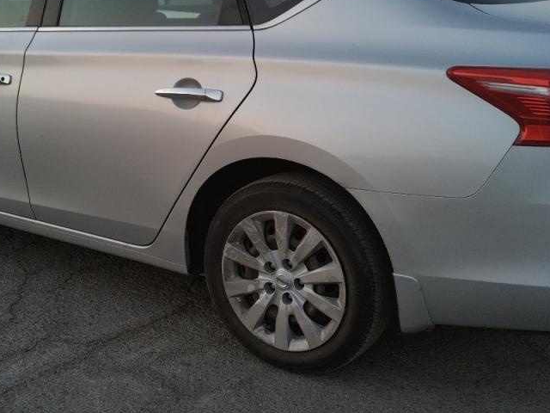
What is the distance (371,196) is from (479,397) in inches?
33.2

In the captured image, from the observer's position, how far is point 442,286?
8.67ft

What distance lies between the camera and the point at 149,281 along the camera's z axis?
151 inches

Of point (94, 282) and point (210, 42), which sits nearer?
point (210, 42)

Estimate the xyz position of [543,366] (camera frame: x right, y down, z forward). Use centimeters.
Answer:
(97, 57, 319)

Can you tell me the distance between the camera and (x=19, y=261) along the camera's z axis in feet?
13.2

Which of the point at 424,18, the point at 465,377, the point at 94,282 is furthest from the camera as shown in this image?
the point at 94,282

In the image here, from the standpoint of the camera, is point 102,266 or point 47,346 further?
point 102,266

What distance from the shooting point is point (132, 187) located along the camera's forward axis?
125 inches

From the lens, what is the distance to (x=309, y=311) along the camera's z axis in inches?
115

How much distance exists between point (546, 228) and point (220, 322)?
1.47m

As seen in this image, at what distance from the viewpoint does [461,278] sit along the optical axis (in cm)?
261

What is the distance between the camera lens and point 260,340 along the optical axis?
3.05 metres

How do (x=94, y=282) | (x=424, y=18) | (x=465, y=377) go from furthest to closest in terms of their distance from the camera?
1. (x=94, y=282)
2. (x=465, y=377)
3. (x=424, y=18)

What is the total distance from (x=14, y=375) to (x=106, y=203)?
0.71 metres

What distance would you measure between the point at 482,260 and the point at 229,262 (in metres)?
0.91

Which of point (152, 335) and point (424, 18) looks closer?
point (424, 18)

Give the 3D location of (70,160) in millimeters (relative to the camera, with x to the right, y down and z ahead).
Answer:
(-802, -179, 3285)

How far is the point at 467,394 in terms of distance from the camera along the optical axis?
2.98 m

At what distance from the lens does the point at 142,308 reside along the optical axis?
3576 mm

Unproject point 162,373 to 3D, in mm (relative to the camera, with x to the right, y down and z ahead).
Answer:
(-400, 591, 3057)

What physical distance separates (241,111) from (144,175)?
1.70ft

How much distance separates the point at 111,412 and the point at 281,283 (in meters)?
0.70
